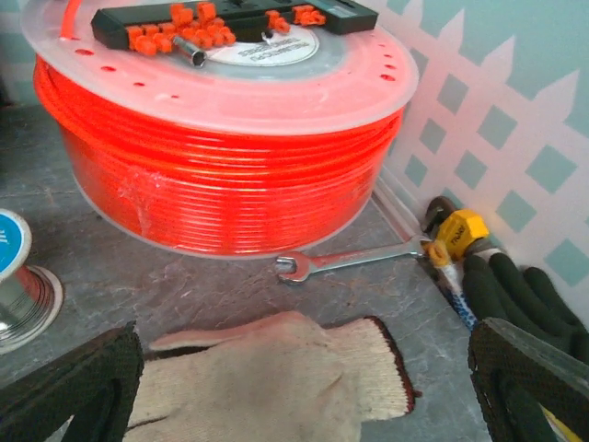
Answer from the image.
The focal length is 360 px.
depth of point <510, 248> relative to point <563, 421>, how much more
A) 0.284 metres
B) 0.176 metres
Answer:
A
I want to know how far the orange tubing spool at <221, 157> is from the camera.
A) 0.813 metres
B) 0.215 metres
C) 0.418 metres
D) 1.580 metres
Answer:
B
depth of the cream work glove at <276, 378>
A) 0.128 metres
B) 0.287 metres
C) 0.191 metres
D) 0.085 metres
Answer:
C
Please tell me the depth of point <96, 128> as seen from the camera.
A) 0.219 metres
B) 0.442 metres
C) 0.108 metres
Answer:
A
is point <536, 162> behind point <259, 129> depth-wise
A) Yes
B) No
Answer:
A
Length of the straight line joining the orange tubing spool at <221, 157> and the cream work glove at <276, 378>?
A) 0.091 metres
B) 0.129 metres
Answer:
B
